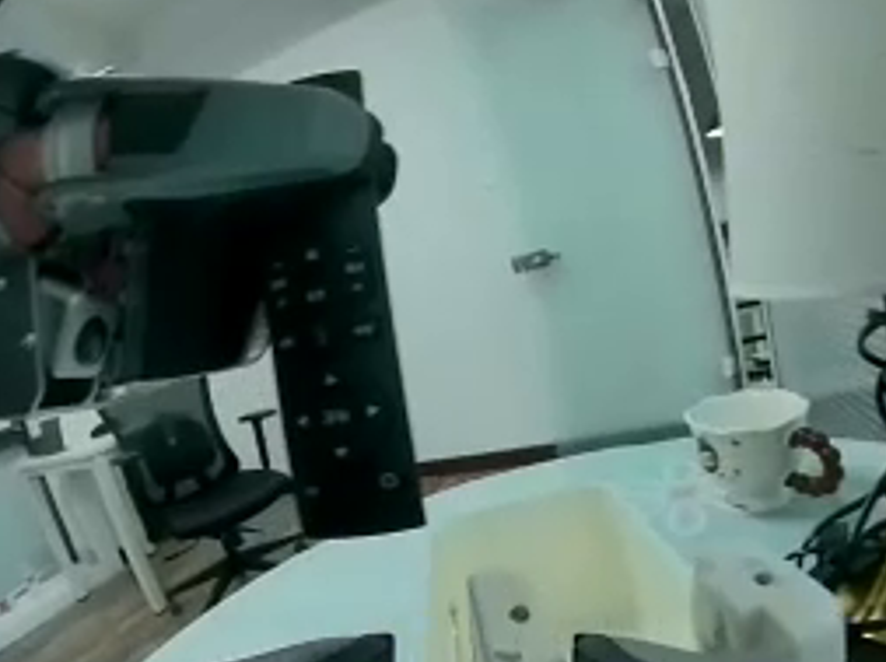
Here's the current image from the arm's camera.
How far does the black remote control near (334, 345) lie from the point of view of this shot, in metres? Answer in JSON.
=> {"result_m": 0.160}
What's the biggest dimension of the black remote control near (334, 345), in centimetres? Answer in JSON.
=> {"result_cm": 10.3}
